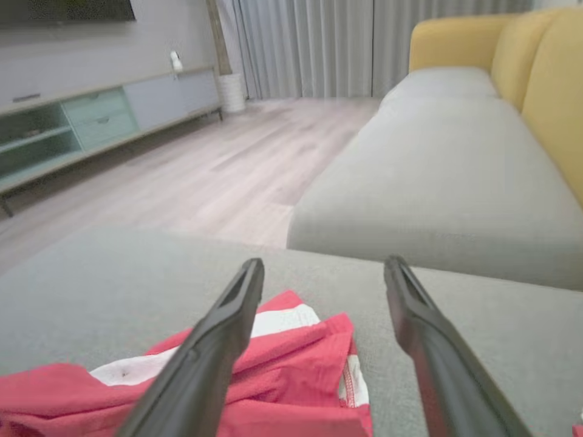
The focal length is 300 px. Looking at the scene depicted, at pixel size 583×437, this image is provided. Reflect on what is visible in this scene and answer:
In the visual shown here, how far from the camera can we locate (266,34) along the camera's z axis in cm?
371.8

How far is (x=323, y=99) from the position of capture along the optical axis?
12.220 feet

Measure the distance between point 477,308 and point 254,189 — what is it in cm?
137.5

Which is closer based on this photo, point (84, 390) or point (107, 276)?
point (84, 390)

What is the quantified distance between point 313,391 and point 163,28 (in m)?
3.455

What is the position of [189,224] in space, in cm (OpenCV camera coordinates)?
(-44.1, 3.0, 134.5)

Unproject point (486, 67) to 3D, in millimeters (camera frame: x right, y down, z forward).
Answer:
(1455, -1136, 2170)

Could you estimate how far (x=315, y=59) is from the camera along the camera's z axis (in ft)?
11.879

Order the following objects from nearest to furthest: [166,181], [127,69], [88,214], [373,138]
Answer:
[373,138]
[88,214]
[166,181]
[127,69]

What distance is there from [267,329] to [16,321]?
0.341 metres

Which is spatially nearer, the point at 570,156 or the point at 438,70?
the point at 570,156

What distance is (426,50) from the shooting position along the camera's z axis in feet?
7.810

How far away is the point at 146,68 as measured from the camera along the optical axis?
9.162 feet

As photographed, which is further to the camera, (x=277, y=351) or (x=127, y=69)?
(x=127, y=69)

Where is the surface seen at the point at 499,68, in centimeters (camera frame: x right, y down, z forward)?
(121.5, -88.5, 168.4)

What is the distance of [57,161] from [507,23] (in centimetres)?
306.2

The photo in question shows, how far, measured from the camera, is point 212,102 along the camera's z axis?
302.4 centimetres

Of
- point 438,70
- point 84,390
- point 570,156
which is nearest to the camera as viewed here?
point 84,390

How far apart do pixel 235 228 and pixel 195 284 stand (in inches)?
35.19

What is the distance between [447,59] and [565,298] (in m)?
2.590

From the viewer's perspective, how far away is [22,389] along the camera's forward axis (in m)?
0.205

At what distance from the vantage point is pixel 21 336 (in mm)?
354

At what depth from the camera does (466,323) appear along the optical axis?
0.278m
